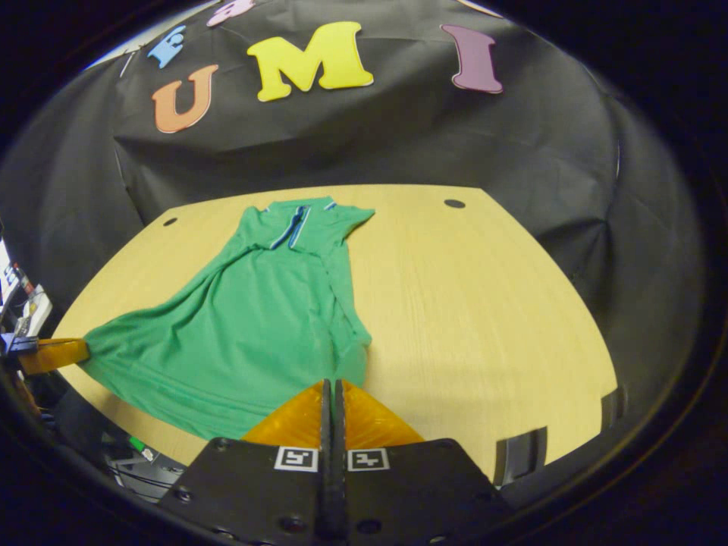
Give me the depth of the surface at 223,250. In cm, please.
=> 39.3 centimeters.
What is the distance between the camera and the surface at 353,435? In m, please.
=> 0.080 meters.
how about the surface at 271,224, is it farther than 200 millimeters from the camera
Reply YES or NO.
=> YES.
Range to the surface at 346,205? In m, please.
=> 0.556 meters.
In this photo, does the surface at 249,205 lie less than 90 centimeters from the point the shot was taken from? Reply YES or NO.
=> YES.
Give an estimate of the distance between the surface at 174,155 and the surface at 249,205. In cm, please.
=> 45.5 centimeters.
